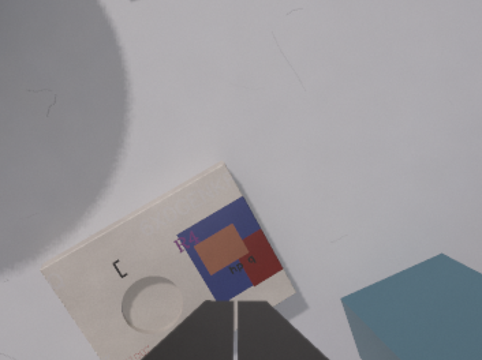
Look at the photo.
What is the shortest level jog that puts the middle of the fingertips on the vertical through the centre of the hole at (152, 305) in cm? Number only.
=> 5.6
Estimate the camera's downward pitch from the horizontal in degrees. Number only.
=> 74
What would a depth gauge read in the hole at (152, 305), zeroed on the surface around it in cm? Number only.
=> 0.4
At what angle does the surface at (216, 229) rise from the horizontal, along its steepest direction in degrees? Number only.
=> 0
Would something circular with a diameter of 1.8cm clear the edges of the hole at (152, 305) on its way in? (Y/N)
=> Y
